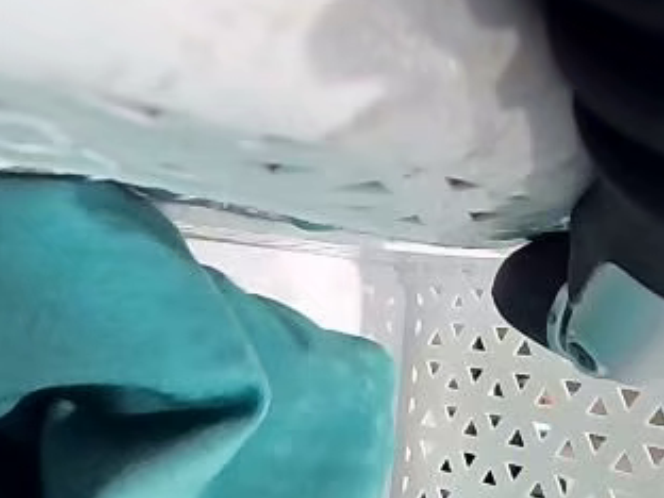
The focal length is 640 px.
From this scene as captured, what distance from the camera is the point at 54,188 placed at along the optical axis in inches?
3.34

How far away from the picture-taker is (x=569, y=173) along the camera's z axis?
3.18 inches

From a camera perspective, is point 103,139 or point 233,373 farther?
point 233,373

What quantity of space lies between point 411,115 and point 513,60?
1.2 centimetres

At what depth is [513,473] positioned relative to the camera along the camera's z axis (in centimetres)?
20.1

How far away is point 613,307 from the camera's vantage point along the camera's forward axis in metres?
0.09

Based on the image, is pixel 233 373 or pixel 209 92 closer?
pixel 209 92

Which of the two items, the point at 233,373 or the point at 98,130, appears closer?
the point at 98,130

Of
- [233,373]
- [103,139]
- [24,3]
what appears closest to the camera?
[24,3]

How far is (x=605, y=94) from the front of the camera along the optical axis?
0.190 feet

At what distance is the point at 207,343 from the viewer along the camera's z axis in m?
0.10

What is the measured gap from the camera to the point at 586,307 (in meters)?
0.09

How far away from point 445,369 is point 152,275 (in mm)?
154

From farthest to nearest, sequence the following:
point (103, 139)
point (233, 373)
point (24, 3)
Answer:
point (233, 373), point (103, 139), point (24, 3)

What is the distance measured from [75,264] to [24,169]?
1.3 centimetres

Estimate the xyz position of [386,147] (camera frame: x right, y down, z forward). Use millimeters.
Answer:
(6, -12, 73)

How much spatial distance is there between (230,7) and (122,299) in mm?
48

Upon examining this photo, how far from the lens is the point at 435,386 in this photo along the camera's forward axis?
22.8cm

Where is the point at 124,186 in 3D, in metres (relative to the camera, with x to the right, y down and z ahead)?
(-0.027, -0.009, 0.091)

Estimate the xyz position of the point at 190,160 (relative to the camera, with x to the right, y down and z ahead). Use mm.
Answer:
(-16, -11, 78)

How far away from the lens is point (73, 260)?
0.09 meters

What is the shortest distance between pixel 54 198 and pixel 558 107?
62 millimetres
